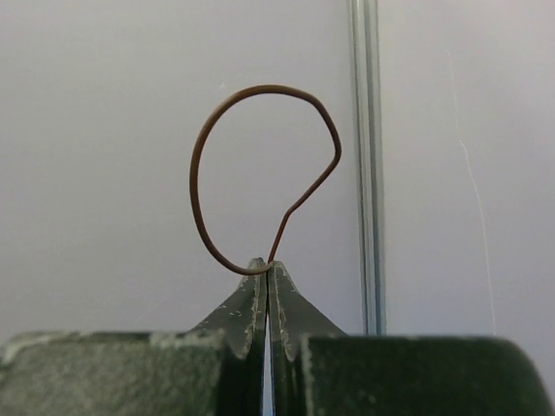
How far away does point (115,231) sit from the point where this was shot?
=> 51.7 cm.
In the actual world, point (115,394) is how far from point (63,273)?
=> 55.2 cm.
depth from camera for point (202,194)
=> 54.8 cm.
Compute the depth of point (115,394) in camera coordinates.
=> 3.0 cm.
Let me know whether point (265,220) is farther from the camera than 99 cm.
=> No.
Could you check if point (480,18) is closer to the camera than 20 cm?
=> No.
